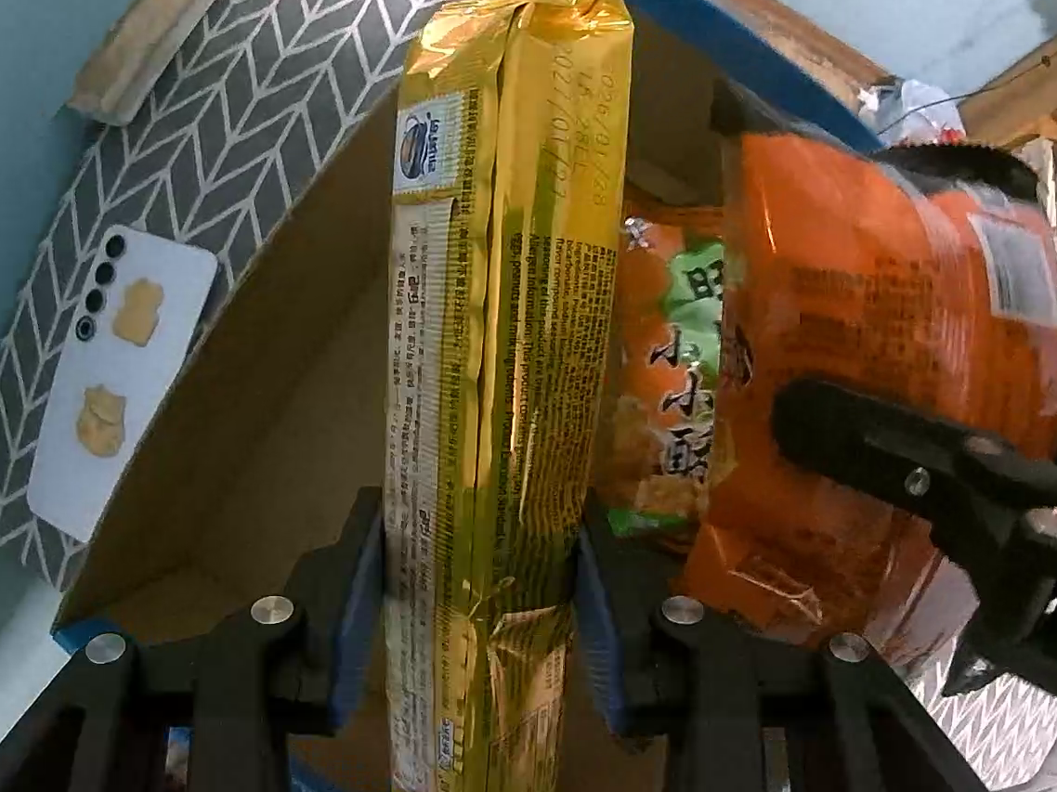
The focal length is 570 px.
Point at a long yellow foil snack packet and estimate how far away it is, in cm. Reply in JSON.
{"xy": [514, 92], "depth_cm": 8.0}
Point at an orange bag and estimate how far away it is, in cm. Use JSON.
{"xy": [880, 280], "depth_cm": 8.4}
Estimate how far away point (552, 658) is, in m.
0.099
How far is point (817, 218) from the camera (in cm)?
9.0
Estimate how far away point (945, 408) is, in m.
0.077
